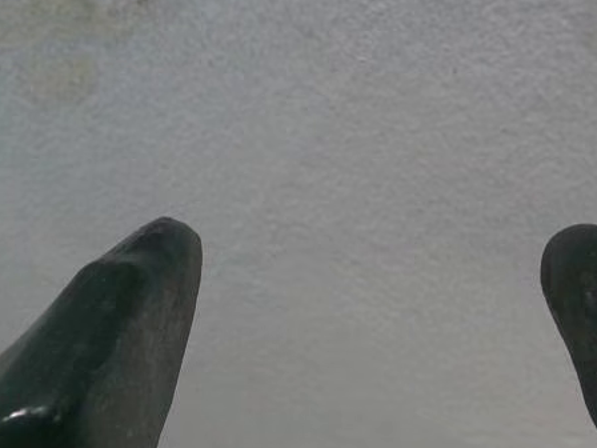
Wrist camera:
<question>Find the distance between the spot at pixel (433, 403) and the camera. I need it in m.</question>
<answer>0.239 m.</answer>
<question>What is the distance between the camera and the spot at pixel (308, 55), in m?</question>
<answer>0.168 m.</answer>
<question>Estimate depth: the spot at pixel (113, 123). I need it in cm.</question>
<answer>20.8 cm.</answer>
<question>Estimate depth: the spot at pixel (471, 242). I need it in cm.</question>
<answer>18.7 cm.</answer>
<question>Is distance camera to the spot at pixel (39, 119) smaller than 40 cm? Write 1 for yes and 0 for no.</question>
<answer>1</answer>
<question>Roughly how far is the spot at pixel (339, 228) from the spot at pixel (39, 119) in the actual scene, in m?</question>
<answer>0.126 m.</answer>
